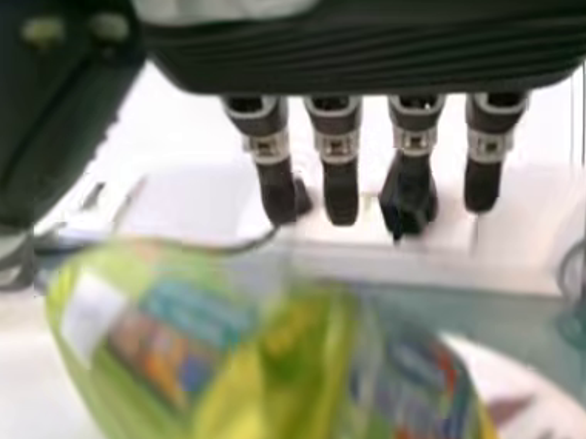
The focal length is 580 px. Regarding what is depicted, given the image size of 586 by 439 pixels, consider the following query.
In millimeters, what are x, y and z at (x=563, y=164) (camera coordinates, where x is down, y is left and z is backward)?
(-52, -240, -481)

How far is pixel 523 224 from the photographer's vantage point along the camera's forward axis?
433 millimetres

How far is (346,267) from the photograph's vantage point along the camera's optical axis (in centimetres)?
48.1

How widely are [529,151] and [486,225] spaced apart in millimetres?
106

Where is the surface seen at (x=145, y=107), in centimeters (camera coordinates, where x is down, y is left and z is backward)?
(-14.5, 19.1, -73.4)

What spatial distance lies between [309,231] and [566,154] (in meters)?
0.242

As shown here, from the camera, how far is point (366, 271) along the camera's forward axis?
0.472 m

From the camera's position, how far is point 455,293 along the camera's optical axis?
1.398 ft

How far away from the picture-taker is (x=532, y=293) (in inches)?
15.77

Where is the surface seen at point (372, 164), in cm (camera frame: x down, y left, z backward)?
(-5.4, -7.6, -55.6)

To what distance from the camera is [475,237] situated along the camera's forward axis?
1.438 feet

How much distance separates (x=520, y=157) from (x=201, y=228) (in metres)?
0.318

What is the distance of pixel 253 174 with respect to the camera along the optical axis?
0.618 metres

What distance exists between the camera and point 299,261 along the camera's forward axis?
0.506 meters

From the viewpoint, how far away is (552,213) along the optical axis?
1.414 feet
